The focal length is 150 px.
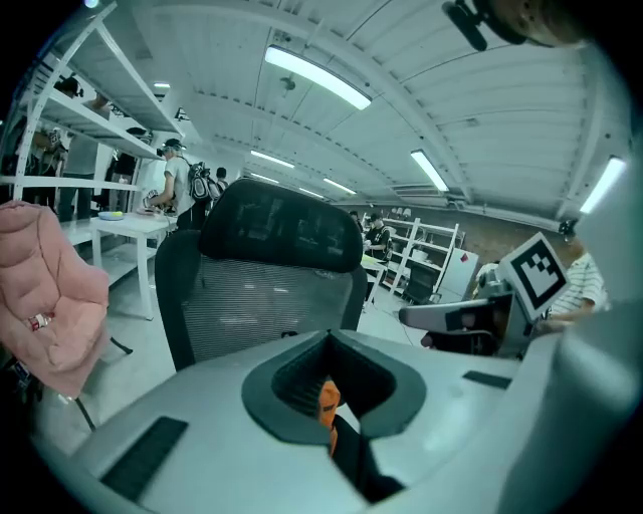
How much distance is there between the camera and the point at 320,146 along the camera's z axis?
2852 mm

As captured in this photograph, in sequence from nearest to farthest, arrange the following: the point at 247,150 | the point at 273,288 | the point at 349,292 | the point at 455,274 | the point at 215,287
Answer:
the point at 215,287 < the point at 273,288 < the point at 349,292 < the point at 455,274 < the point at 247,150

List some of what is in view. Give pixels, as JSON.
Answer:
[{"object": "orange bag", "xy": [329, 402]}]

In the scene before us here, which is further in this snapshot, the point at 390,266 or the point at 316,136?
the point at 390,266

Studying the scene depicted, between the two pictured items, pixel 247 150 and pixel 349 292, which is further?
pixel 247 150

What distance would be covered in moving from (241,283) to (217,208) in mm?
165

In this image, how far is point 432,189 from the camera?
3022 mm

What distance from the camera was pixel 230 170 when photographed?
4284mm

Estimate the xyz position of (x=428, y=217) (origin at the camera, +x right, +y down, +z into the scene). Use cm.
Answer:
(288.2, -101.5, 361.7)

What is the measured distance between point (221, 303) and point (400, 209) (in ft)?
14.889

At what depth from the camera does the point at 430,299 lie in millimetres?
2225

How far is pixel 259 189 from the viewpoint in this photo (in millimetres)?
285

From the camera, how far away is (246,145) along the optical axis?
3.642 metres

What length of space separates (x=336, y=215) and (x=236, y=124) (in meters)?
4.215

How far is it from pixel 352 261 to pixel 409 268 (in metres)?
3.790

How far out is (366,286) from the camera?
0.475 metres

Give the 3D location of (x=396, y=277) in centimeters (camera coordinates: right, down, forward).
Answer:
(186.1, 59.7, 362.6)

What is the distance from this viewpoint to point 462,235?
2819mm
